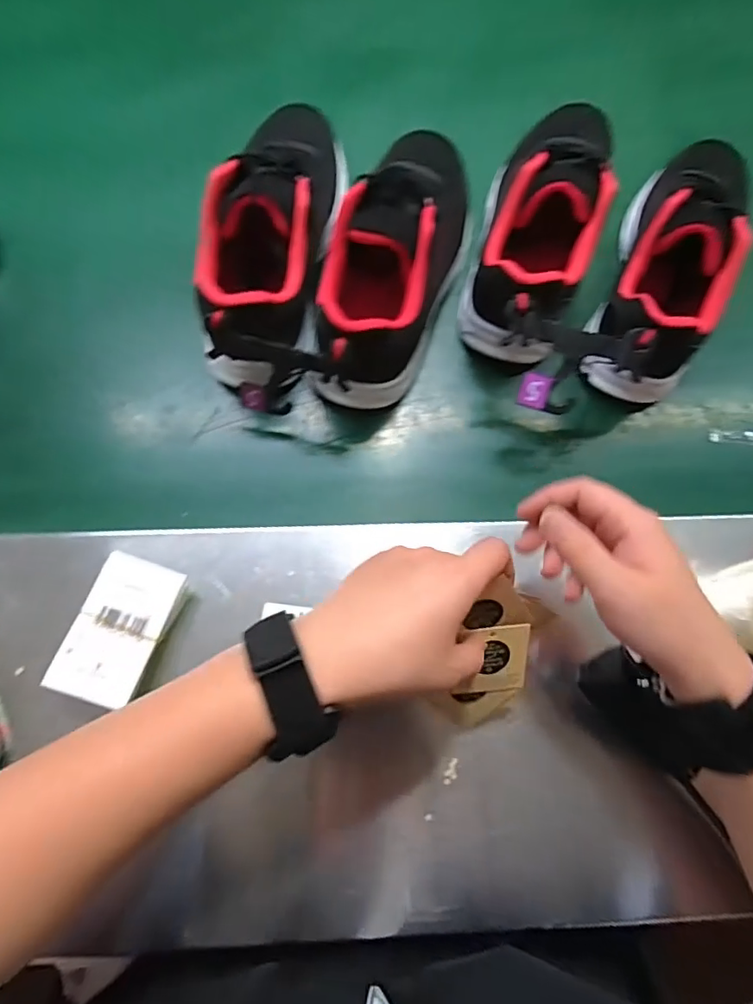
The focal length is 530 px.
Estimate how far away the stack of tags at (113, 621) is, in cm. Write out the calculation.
Edges: (154, 563), (80, 700)
True size across the line of sight ~ 9.7 cm
Size in the image = sqrt((154 - 80)**2 + (700 - 563)**2) = 156 px
Distance from the camera = focal length * true size / size in the image = 530 * 9.7 / 156 = 33.0 cm
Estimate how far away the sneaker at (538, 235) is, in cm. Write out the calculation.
Edges: (586, 102), (494, 360)
True size across the line of sight ~ 22.5 cm
Size in the image = sqrt((586 - 494)**2 + (360 - 102)**2) = 274 px
Distance from the camera = focal length * true size / size in the image = 530 * 22.5 / 274 = 43.5 cm
